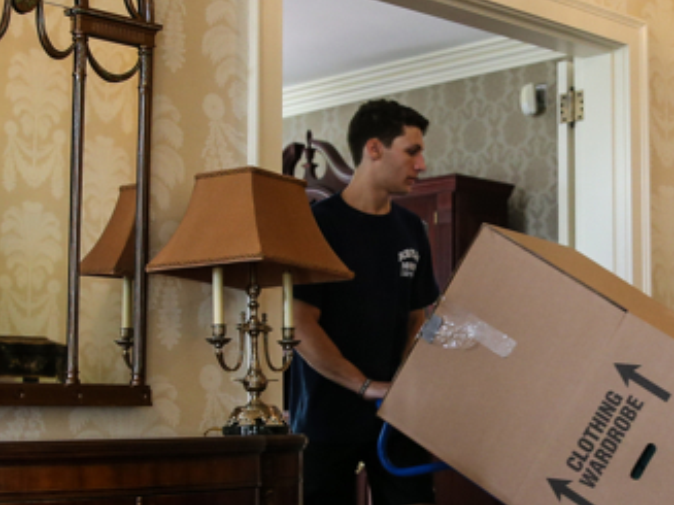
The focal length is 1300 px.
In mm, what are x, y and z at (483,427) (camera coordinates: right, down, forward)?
(266, 320, 2354)

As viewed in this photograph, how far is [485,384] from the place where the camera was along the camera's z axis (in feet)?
7.75

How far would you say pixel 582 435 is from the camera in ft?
7.44

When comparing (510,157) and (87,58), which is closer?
(87,58)

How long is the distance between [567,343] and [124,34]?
1120mm

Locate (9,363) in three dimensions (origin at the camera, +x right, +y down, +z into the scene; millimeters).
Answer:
(-606, 211, 2542)

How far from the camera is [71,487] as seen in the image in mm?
2106

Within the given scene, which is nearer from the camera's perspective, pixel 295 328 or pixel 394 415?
pixel 394 415

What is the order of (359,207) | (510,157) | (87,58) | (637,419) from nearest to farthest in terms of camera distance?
(637,419), (87,58), (359,207), (510,157)

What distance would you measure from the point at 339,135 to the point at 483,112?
978mm

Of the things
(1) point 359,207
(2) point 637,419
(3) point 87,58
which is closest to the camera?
(2) point 637,419

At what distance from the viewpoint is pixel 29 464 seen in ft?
6.83

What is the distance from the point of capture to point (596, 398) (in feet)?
7.42

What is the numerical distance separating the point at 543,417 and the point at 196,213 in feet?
2.64

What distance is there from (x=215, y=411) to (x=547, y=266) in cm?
85

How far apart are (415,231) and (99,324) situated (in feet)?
3.30

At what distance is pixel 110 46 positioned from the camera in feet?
8.98

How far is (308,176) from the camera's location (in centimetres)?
633

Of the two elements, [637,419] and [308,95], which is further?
[308,95]

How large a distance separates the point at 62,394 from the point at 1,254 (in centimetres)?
29

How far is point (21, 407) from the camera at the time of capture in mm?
2537

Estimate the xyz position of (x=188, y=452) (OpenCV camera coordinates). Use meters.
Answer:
(-0.25, 0.34, 2.25)

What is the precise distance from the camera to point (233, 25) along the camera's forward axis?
295cm
